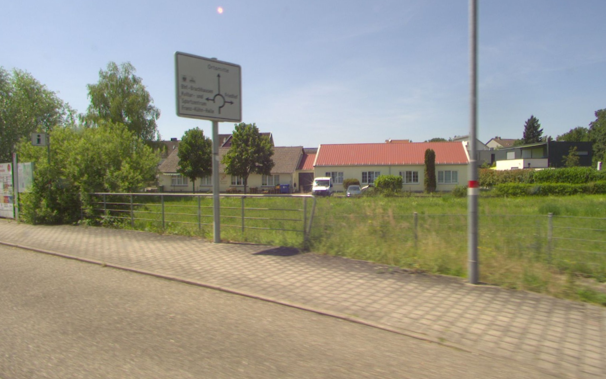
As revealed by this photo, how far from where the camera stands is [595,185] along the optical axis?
117 feet

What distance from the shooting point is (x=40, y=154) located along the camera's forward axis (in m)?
15.1

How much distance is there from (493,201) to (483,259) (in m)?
30.8

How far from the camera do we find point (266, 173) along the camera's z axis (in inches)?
1761

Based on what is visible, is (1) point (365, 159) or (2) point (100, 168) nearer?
(2) point (100, 168)

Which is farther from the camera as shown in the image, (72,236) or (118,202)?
(118,202)

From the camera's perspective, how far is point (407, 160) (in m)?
52.1

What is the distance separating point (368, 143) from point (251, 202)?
27.9 m

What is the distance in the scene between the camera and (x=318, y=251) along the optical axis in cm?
763

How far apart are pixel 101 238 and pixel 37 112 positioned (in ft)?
41.7

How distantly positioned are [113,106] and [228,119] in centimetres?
3750

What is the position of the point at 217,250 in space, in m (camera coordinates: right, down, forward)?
(-1.66, 1.13, 7.71)

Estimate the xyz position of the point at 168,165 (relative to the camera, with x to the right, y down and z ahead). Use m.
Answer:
(-19.95, -3.41, 59.27)

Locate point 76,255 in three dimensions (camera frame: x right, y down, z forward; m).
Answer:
(-4.38, 1.23, 7.80)

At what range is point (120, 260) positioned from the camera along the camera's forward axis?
7.18 m

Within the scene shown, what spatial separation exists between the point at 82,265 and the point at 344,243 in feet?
15.7

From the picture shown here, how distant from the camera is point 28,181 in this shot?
46.4 ft

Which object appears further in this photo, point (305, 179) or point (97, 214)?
point (305, 179)

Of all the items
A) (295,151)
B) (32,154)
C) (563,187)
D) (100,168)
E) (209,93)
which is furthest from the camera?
(295,151)

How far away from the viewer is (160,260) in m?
7.11

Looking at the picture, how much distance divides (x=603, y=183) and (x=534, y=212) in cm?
1991

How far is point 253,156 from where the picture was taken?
42.5m

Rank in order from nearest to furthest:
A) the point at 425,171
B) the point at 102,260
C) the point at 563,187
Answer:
1. the point at 102,260
2. the point at 563,187
3. the point at 425,171
